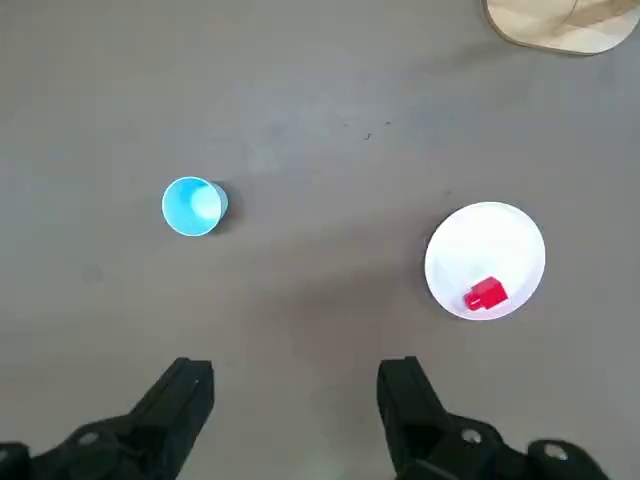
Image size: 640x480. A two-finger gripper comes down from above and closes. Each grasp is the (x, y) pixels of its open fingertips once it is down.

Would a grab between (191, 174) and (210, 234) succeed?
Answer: Yes

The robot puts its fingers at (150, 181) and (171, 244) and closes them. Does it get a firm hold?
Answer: No

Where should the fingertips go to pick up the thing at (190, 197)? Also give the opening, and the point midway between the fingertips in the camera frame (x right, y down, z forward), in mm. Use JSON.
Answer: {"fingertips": [[193, 173], [214, 232]], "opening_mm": 90, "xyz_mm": [-174, -59, 566]}

